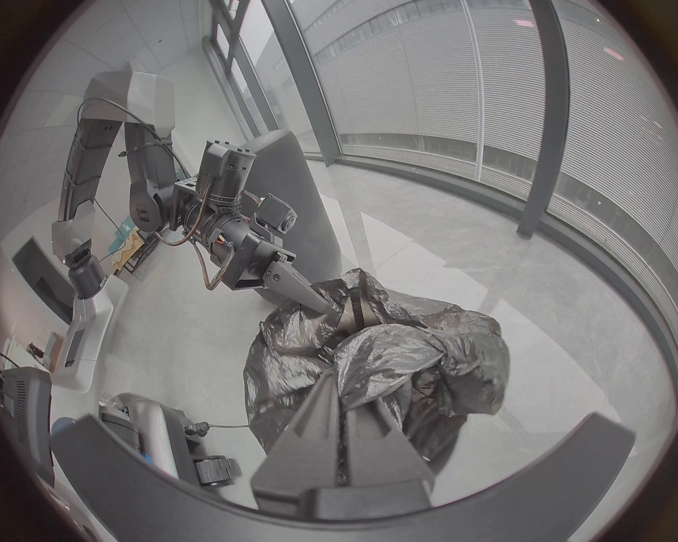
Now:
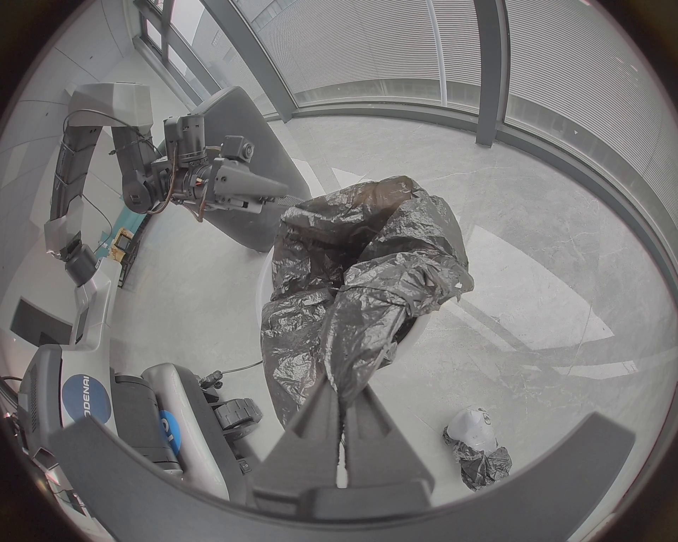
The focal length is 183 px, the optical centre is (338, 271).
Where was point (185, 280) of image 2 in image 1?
[193, 301]
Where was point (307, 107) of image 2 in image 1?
[350, 156]
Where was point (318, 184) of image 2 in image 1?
[350, 246]
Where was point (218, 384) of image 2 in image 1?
[203, 434]
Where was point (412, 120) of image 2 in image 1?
[454, 194]
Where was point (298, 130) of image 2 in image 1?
[338, 178]
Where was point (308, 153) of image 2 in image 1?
[344, 208]
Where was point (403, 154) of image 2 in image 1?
[442, 233]
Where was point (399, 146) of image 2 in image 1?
[439, 223]
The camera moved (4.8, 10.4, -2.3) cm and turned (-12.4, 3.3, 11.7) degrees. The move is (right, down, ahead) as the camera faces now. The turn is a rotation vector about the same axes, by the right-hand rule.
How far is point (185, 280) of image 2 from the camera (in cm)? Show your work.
Same point in image 1: (193, 301)
Lens distortion: too large to triangulate
Estimated depth ≈ 88.3 cm
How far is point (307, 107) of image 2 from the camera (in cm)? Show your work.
Same point in image 1: (350, 156)
Lens distortion: too large to triangulate
Estimated depth ≈ 108.7 cm
